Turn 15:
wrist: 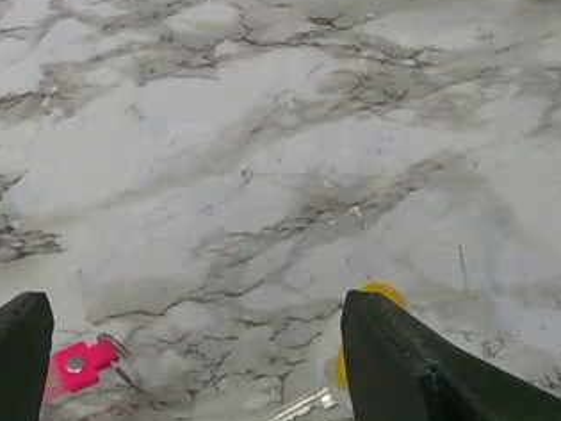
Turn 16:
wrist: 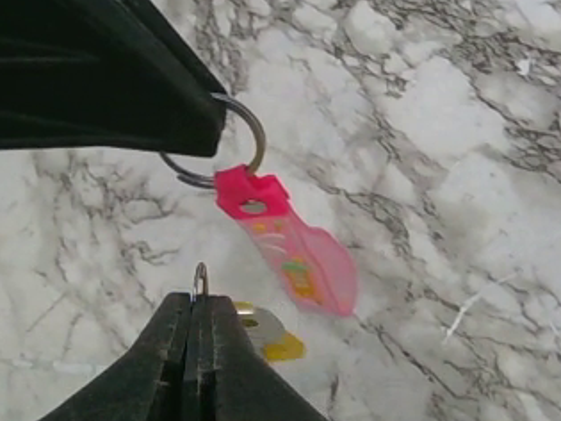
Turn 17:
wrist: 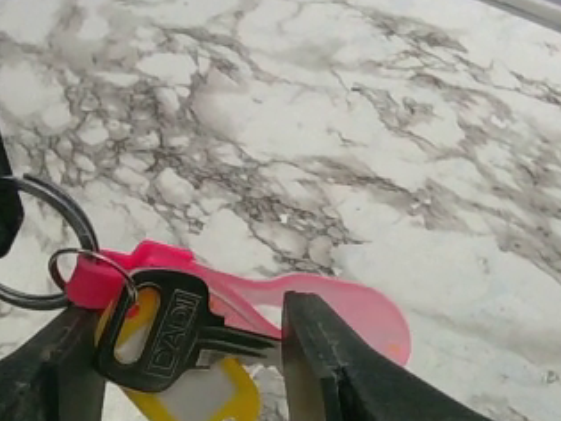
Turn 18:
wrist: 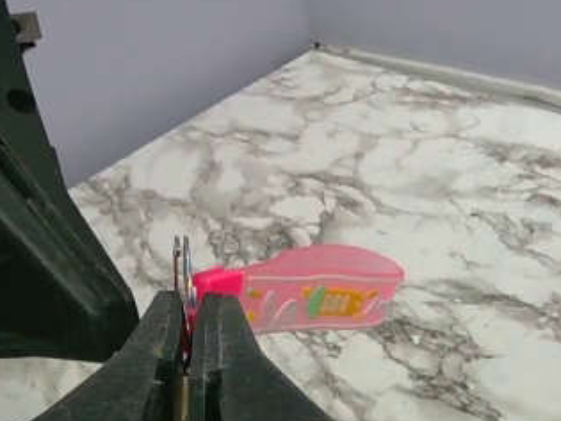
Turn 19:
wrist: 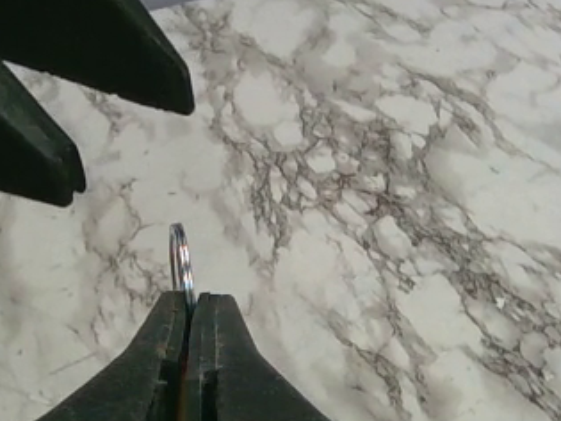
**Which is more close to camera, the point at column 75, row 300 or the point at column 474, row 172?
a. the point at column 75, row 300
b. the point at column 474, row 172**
a

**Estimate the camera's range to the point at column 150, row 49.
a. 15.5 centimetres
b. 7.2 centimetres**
a

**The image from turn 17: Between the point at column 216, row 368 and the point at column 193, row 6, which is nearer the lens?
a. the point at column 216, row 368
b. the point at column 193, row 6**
a

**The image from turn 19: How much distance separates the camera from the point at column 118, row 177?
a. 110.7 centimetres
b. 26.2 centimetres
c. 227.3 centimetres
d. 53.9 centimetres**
d

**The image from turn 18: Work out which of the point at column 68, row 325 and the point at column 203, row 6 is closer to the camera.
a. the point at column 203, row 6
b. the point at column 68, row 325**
b

